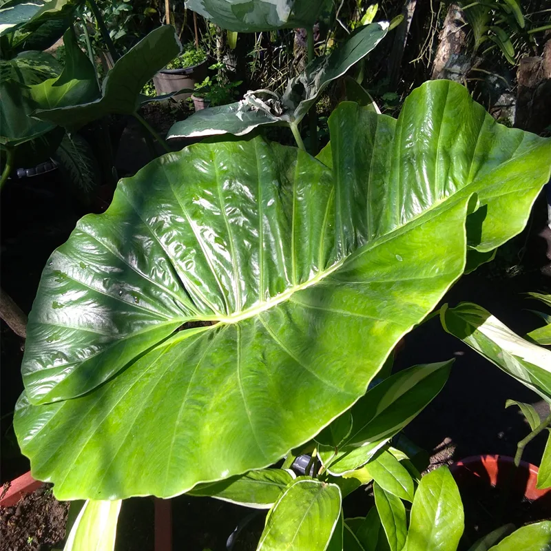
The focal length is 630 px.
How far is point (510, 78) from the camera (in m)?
1.95
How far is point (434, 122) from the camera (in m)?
0.83
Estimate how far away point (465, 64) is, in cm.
171.1
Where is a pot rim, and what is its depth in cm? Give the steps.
Location: (183, 69)
Edges: (160, 72), (208, 60)
Apparent span = √((208 - 160)² + (72 - 60)²) = 49 px
True span ≈ 19.2 cm
Distance from the camera = focal length × true span / apparent span = 630 × 19.2 / 49 = 246.9 cm
